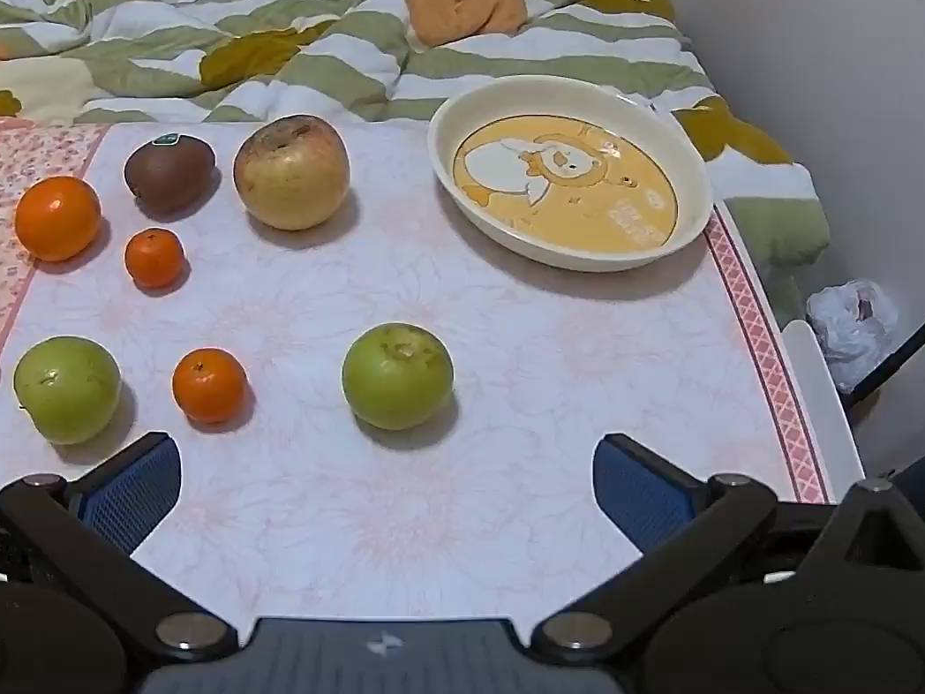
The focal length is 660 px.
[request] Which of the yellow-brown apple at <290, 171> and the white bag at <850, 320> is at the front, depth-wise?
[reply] yellow-brown apple
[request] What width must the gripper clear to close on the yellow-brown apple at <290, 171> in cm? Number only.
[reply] 6.9
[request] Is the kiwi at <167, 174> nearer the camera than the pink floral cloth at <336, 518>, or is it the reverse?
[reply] pink floral cloth
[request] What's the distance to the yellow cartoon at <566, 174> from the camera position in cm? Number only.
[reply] 45.8
